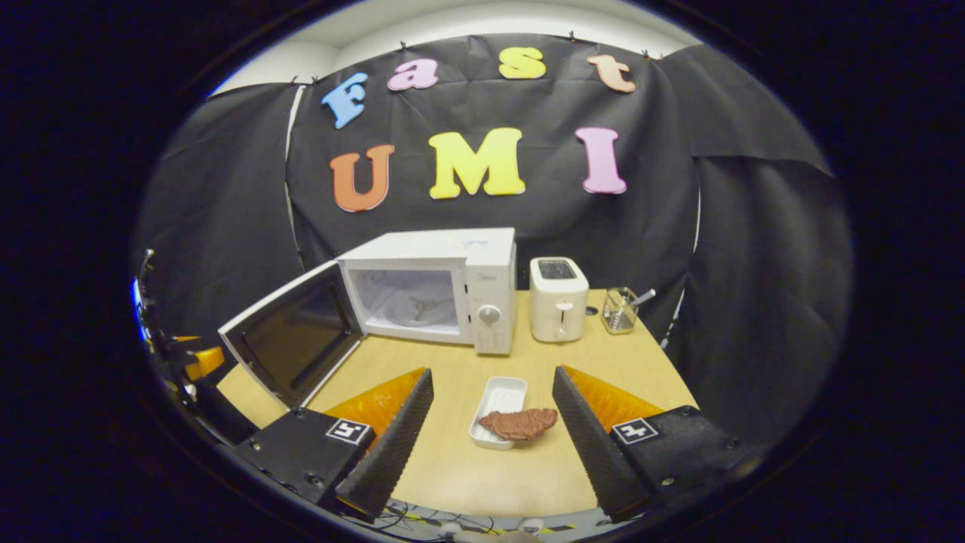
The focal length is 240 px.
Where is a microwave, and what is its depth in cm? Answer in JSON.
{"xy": [420, 287], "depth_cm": 71.0}
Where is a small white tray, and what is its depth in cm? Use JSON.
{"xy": [503, 397], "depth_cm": 39.2}
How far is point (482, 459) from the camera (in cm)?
26.4
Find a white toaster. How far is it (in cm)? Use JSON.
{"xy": [558, 280], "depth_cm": 56.2}
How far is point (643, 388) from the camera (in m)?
0.358
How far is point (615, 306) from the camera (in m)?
0.566
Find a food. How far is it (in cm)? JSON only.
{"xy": [517, 427], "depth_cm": 27.8}
